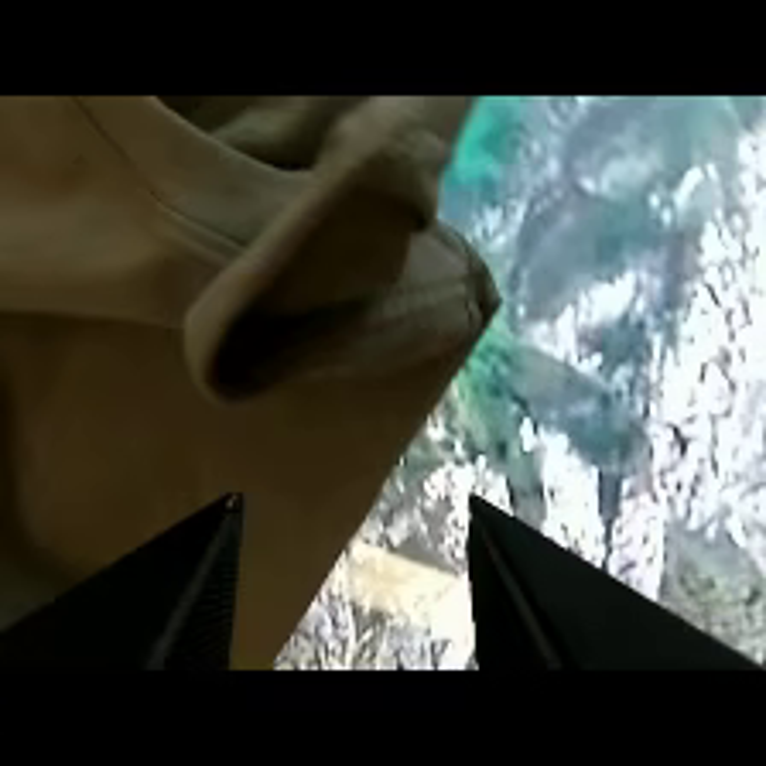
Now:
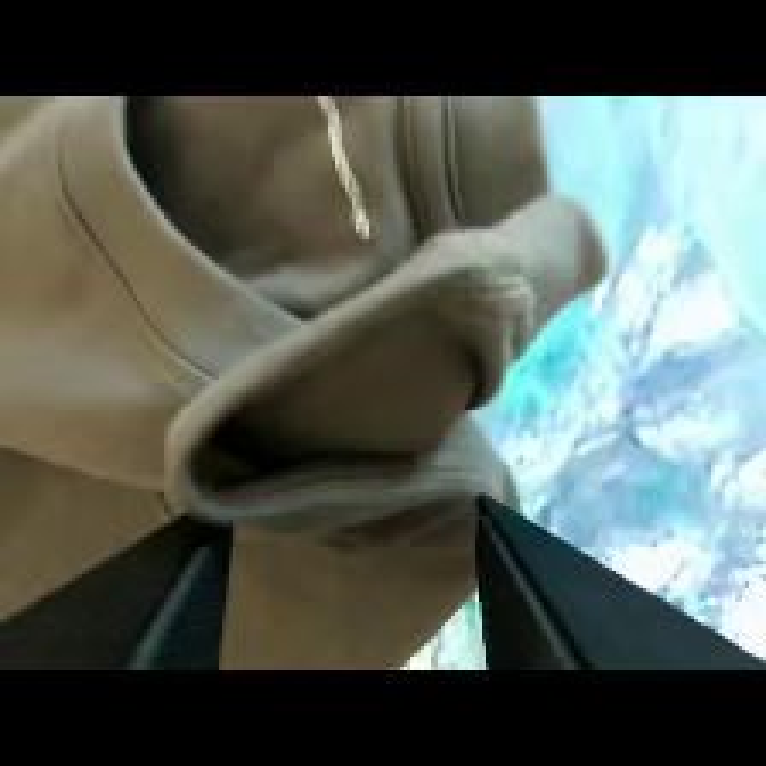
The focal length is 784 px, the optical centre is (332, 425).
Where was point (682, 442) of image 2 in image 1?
[619, 182]
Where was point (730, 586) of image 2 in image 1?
[679, 296]
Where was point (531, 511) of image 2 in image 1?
[502, 274]
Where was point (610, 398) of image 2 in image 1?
[550, 160]
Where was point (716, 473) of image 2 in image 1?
[652, 202]
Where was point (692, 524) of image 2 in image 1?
[640, 252]
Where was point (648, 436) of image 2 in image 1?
[590, 184]
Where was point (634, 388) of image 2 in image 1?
[568, 145]
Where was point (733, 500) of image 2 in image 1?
[670, 222]
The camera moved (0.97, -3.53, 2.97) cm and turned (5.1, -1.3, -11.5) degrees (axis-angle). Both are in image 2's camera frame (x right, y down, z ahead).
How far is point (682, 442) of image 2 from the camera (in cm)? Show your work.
In image 1: (619, 182)
Lens distortion: small
Corrected for the turn = (619, 182) rotated by (-5.1, 1.3, 11.5) degrees = (669, 317)
Disparity in y = 317 - 442 = -125 px
Pixels from centre = 317 - 425 = -108 px
Depth = (focal length * move down - pixels from centre * move ahead) / disparity = (784 * (-3.53) - (-108) * 2.97) / (-125) = (-2767.52 - (-320.76)) / (-125) = -2446.76 / (-125) = 19.6 cm
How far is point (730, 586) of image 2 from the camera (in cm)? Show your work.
In image 1: (679, 296)
Lens distortion: small
Corrected for the turn = (679, 296) rotated by (-5.1, 1.3, 11.5) degrees = (710, 439)
Disparity in y = 439 - 586 = -147 px
Pixels from centre = 439 - 425 = 14 px
Depth = (focal length * move down - pixels from centre * move ahead) / disparity = (784 * (-3.53) - 14 * 2.97) / (-147) = (-2767.52 - 41.58) / (-147) = -2809.1 / (-147) = 19.1 cm
